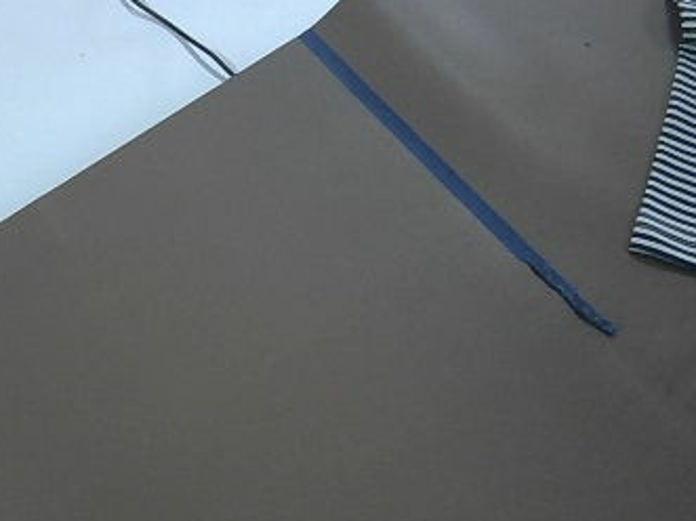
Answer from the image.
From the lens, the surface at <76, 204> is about 55 centimeters away.
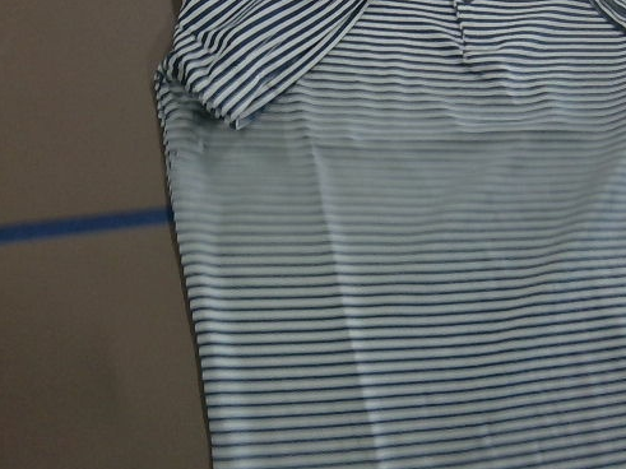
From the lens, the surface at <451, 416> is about 32 centimeters away.
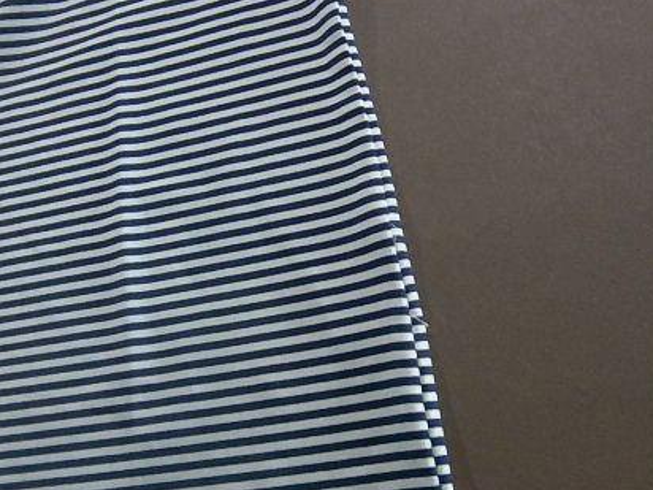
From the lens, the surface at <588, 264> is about 26 centimeters away.
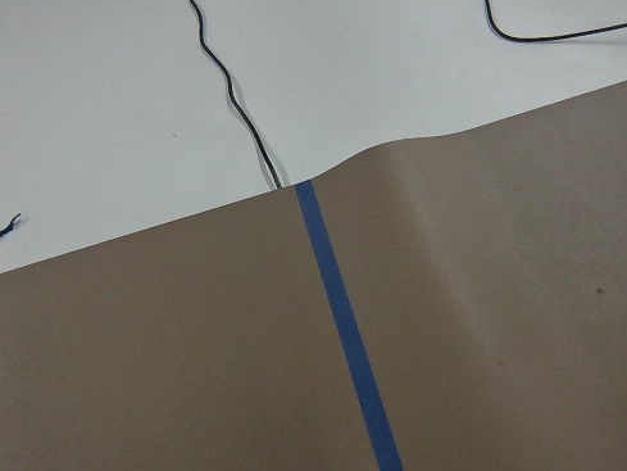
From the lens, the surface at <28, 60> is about 61 centimeters away.
